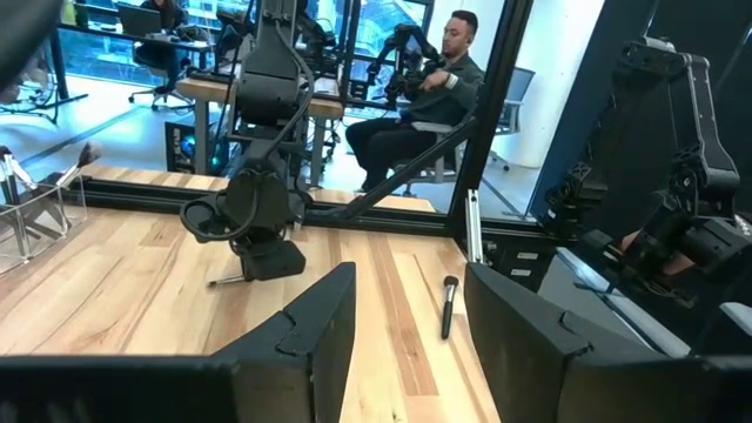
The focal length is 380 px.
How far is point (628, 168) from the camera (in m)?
2.244
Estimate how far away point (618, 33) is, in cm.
241.4
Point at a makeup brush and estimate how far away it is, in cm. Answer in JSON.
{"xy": [89, 154], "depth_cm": 54.8}
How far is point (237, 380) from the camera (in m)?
0.036
